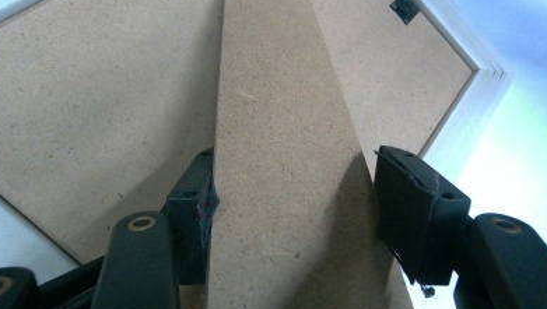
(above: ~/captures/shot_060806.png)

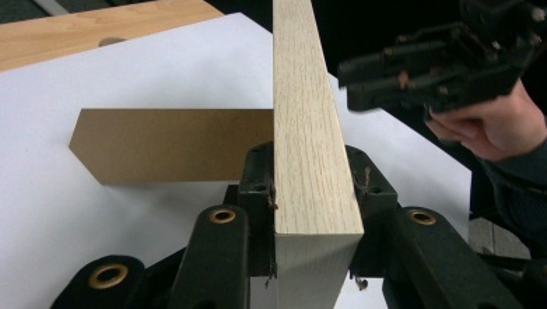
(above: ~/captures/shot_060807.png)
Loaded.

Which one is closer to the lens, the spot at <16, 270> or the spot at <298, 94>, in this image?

the spot at <298, 94>

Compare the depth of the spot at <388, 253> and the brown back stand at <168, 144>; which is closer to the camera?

the spot at <388, 253>

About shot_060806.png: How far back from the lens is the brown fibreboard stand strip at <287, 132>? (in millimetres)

approx. 91 millimeters

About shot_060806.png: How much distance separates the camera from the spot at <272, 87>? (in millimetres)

approx. 98 millimeters

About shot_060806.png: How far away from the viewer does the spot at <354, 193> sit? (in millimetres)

approx. 85 millimeters

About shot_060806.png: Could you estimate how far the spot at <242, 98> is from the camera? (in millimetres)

approx. 93 millimeters

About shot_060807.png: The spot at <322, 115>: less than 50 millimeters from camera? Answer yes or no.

no

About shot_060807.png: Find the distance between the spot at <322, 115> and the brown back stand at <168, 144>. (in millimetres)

approx. 165 millimeters

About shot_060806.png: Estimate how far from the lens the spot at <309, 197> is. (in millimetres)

approx. 81 millimeters

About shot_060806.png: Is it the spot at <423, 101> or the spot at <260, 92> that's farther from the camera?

the spot at <423, 101>

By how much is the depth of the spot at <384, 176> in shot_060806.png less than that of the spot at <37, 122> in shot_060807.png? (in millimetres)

179 millimeters

